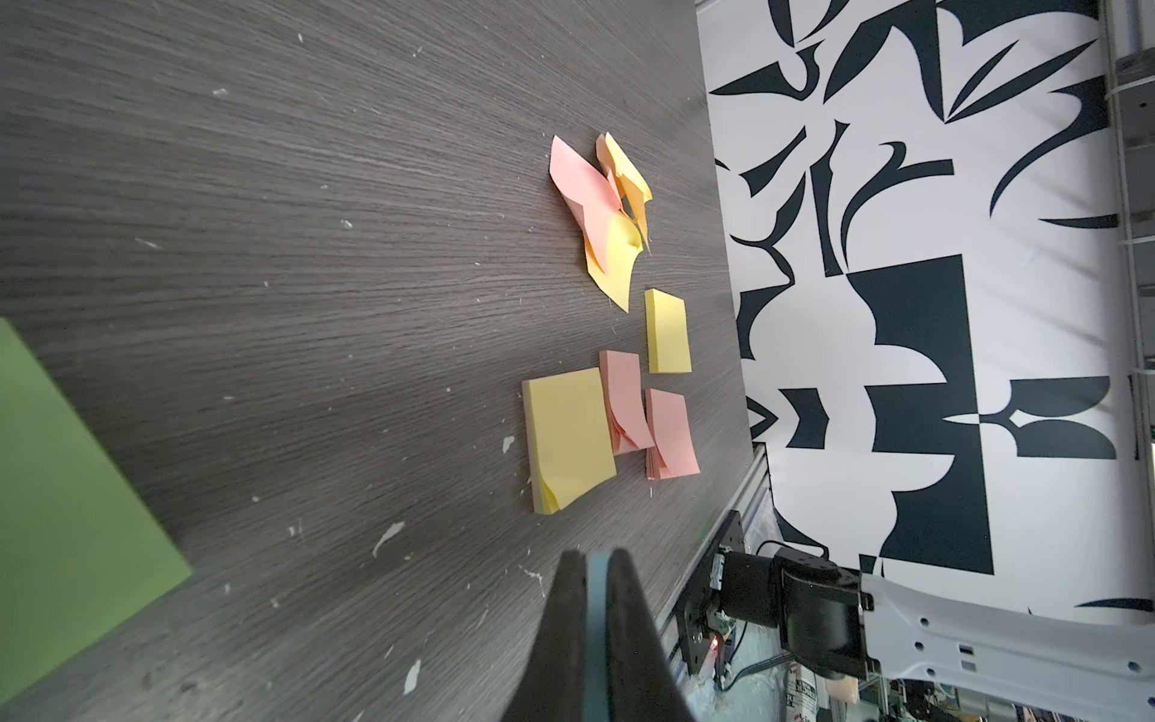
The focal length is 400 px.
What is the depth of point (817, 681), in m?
0.678
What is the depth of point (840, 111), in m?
0.612
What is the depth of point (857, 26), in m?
0.589
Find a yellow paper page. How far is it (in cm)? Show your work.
Position in the image: (668, 339)
Edges: (664, 293), (670, 372)
Span in the image = √((670 − 664)² + (372 − 293)²) = 79 px
True span ≈ 7.5 cm
Depth = focal length × true span ÷ span in the image = 400 × 7.5 ÷ 79 = 38.0 cm
